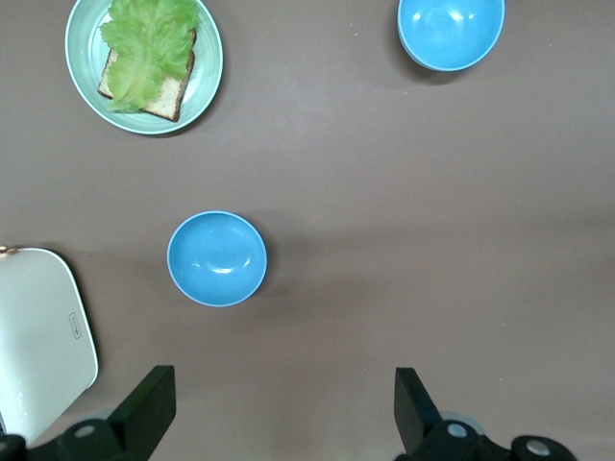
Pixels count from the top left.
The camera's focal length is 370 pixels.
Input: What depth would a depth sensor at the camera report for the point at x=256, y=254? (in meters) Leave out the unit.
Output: 0.538
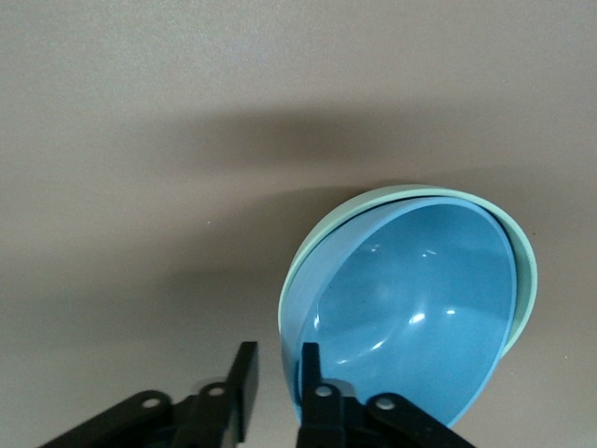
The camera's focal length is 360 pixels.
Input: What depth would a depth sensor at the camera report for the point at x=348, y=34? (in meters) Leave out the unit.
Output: 0.185
